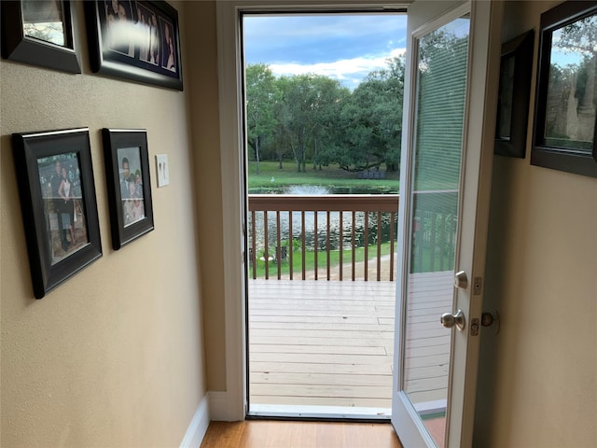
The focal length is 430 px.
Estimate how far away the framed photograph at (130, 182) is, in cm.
128.4
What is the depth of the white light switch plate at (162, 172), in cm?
160.4
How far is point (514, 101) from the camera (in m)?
1.283
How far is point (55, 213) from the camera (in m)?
0.916
